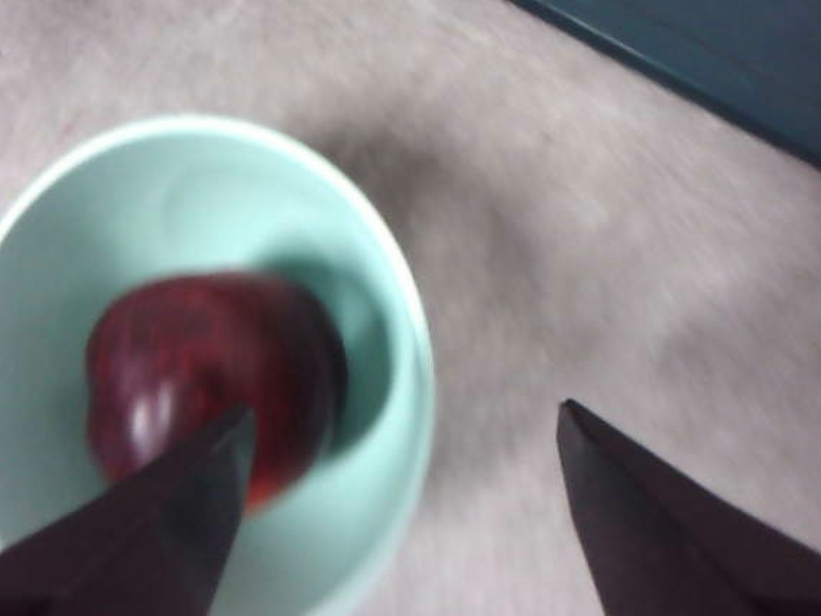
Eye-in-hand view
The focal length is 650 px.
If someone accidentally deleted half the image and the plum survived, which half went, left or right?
right
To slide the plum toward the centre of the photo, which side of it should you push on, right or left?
left
